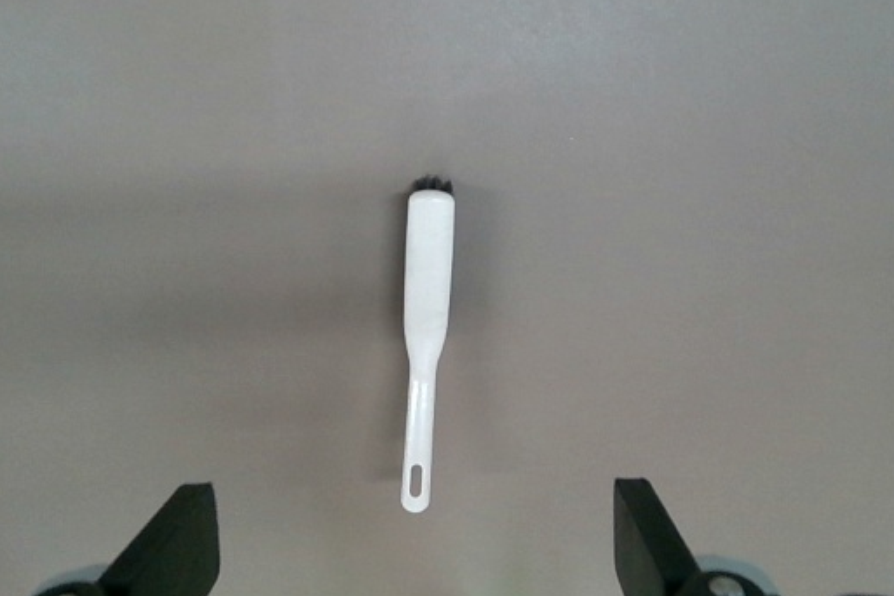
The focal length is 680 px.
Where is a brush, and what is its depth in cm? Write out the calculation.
Position in the image: (431, 208)
Endpoints: (416, 511), (432, 177)
Apparent size = sqrt((432 - 416)^2 + (511 - 177)^2) = 334 px
True size ≈ 28.7 cm
Distance = focal length * true size / apparent size = 680 * 28.7 / 334 = 58.4 cm
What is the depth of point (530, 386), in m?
0.65
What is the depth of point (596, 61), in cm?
58.1
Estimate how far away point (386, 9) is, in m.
0.56
